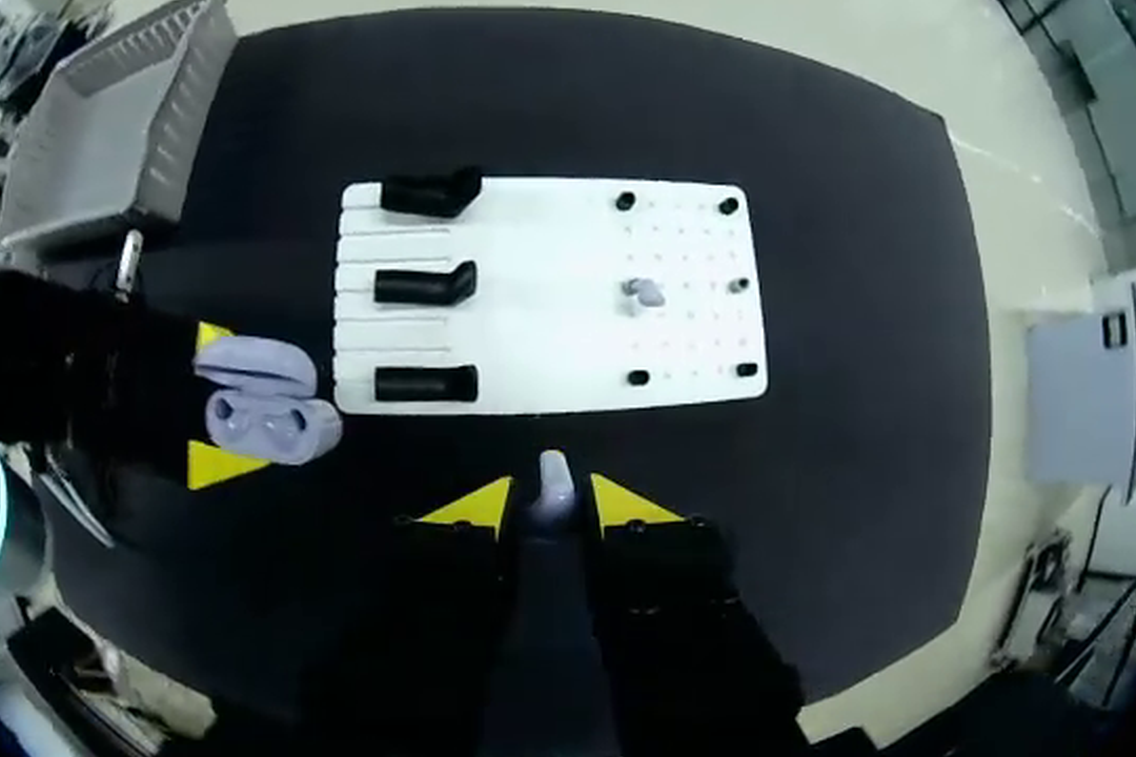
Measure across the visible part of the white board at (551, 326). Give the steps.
True span: about 15.8 cm
Edges: (551, 179), (551, 413)
Apparent span = 413 - 179 = 234 px
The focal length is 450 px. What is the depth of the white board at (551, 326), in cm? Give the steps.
Depth = focal length * true span / apparent span = 450 * 15.8 / 234 = 30.4 cm
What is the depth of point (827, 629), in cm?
28.2
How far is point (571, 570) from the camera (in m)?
0.270
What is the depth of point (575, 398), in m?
0.281
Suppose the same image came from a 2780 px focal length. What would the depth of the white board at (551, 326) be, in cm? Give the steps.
Depth = focal length * true span / apparent span = 2780 * 15.8 / 234 = 187.7 cm
